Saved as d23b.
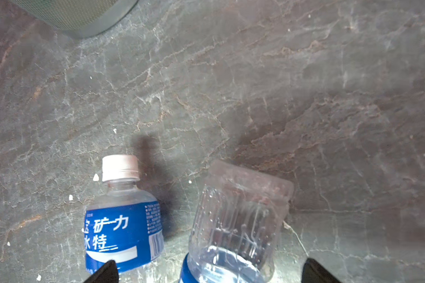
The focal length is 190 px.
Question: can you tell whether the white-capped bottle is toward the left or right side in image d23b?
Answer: Left

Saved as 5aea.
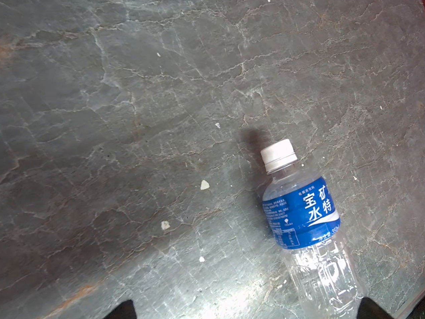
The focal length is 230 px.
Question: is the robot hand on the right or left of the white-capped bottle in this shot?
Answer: Left

